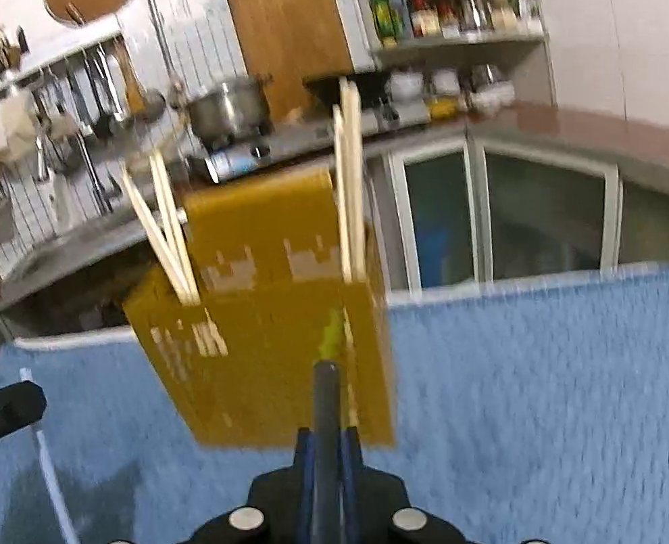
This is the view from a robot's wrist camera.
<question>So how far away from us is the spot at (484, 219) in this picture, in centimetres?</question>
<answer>roughly 134.3 centimetres</answer>
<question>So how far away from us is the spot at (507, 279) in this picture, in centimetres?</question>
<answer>roughly 137.3 centimetres</answer>
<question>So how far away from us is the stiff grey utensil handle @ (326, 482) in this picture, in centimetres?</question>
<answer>roughly 10.7 centimetres</answer>
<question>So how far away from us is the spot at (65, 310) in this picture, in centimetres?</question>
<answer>roughly 97.9 centimetres</answer>
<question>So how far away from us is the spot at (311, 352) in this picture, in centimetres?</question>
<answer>roughly 22.4 centimetres</answer>
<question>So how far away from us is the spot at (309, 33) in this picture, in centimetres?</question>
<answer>roughly 146.8 centimetres</answer>
